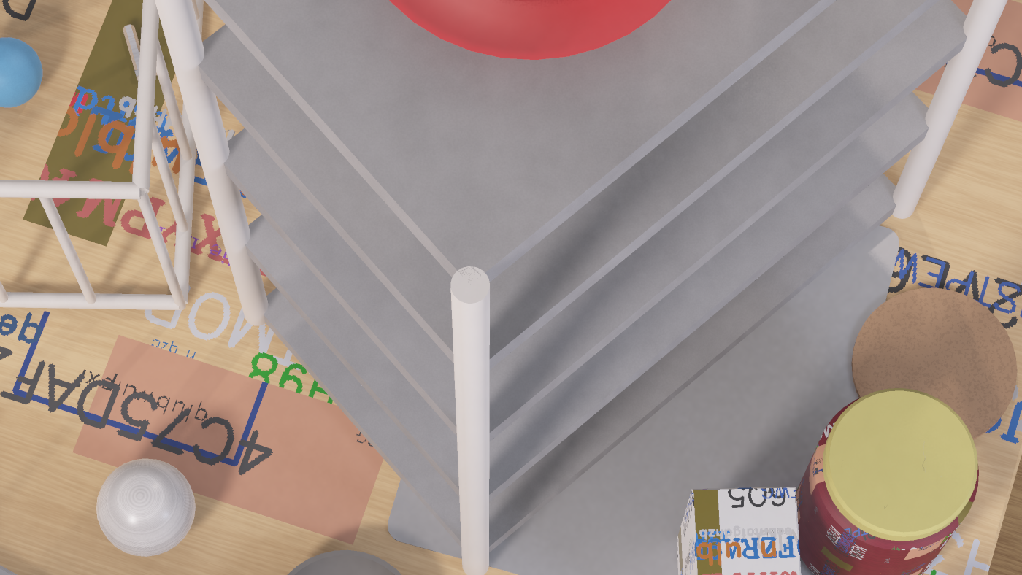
**What's the camera's distance to pixel column 624, row 450? Tell me briefly.**
Seen from the camera, pixel column 624, row 450 lies at a depth of 5 ft.

**So is the coaster at column 939, row 354 further from the camera than 2.7 ft, would you say? Answer yes or no.**
Yes

**Need depth of the jar at column 886, row 486 from the camera. Tell me briefly.**
In this image, the depth of the jar at column 886, row 486 is roughly 5 ft.

**What is the depth value of pixel column 674, row 233? Tell me briefly.**
Pixel column 674, row 233 is at a depth of 5 ft.

**Is the gap between the camera and pixel column 909, row 435 smaller than 10 ft? Answer yes or no.**
Yes

**distance from camera to the ball at column 145, row 507? Tell me briefly.**
Measured from the camera, the ball at column 145, row 507 is 5 ft away.

**Depth of pixel column 171, row 205 from the viewer? Tell me briefly.**
The distance from the camera to pixel column 171, row 205 is 5 ft.

